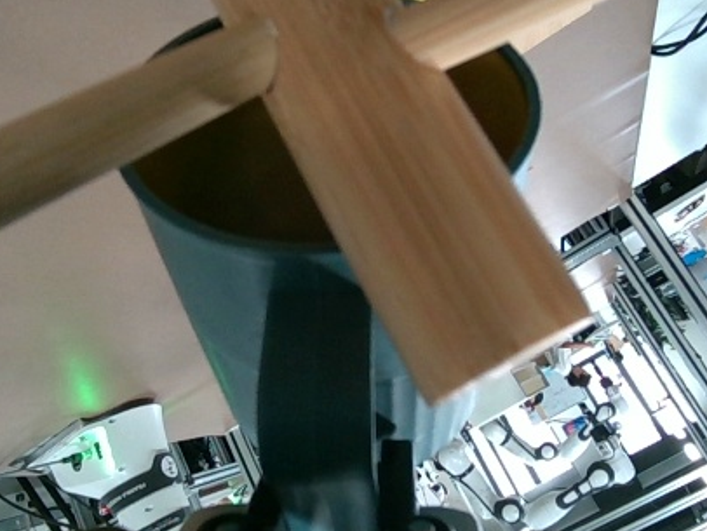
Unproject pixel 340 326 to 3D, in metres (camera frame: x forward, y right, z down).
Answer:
(0.107, -0.002, 0.010)

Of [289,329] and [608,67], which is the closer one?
[289,329]

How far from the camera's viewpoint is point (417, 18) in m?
0.086

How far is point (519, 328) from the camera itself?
7.6cm

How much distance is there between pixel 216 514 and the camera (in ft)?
0.411

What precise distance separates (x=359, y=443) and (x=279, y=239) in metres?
0.062

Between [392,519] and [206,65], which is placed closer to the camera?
[206,65]

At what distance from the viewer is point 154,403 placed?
3.894 feet

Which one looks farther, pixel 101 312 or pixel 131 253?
pixel 101 312

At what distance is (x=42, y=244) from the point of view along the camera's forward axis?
1.879 feet

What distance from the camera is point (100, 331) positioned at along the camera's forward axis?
0.797 meters

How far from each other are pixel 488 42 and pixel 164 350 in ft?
3.100

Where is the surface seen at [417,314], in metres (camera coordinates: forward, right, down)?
(0.079, 0.007, 0.006)

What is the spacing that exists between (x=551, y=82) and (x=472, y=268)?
2.465ft

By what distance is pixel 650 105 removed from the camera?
1.031 metres

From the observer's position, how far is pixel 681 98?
1079 millimetres

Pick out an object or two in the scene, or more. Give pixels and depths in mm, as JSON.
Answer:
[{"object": "peg", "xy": [30, 178], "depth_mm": 77}, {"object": "cup", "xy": [256, 293], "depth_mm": 113}]

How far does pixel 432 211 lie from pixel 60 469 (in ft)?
3.941
